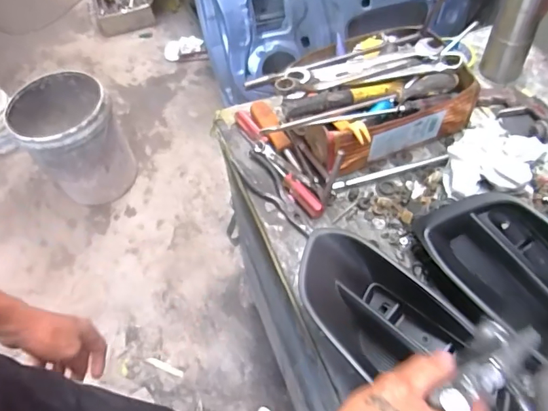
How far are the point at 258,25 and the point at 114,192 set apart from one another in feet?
2.50

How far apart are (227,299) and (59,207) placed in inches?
28.26

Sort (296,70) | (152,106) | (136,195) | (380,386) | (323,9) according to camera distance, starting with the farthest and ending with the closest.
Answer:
(152,106) > (136,195) > (323,9) > (296,70) > (380,386)

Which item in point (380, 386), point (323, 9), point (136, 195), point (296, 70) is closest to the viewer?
point (380, 386)

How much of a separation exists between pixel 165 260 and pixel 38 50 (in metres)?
1.28

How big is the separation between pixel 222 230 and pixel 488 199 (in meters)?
1.12

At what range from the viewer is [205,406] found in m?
1.26

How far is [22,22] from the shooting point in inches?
89.17

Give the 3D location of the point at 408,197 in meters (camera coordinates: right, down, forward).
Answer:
(0.195, -0.012, 0.665)

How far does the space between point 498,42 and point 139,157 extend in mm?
1354

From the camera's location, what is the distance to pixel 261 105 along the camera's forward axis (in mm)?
764

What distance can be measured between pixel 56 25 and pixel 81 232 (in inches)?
44.39

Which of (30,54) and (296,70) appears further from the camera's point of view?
(30,54)

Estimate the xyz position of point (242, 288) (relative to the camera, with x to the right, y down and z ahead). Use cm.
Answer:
(-9.4, 25.0, 141.4)

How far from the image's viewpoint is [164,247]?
1570 mm

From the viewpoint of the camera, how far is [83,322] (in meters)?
0.60

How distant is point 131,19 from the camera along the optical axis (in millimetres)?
2135

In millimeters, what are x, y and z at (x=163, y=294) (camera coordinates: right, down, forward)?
(-333, 271, 1434)

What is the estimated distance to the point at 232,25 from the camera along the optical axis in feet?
5.04

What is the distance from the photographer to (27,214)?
5.553 ft

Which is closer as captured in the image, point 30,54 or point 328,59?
point 328,59

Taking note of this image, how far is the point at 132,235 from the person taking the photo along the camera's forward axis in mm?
1596

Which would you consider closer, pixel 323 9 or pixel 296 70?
pixel 296 70
